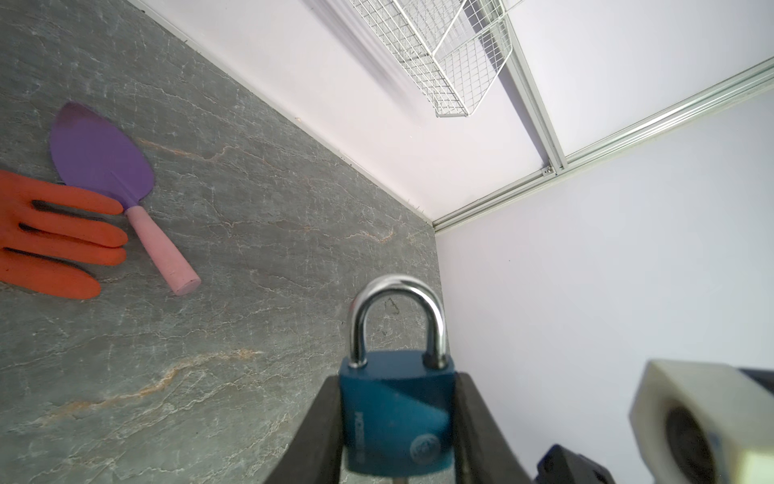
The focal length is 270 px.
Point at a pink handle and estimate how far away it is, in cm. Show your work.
Position in the image: (184, 281)
Edge pixels: (128, 208), (191, 291)
Apparent size = √((191 - 128)² + (291 - 208)²) = 104 px
Physical size ≈ 10.5 cm
Depth = focal length · physical size / apparent size = 270 · 10.5 / 104 = 27.3 cm
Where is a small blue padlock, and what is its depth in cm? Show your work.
Position in the image: (399, 387)
Edge pixels: (339, 376), (454, 376)
Apparent size = 454 - 339 = 115 px
Physical size ≈ 3.6 cm
Depth = focal length · physical size / apparent size = 270 · 3.6 / 115 = 8.5 cm
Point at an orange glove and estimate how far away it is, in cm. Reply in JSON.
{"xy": [92, 243], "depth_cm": 26.0}
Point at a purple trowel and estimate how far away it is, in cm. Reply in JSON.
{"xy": [100, 163], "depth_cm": 28.7}
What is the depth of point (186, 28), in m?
0.430
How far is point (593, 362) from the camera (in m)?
0.572
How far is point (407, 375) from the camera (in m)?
0.084
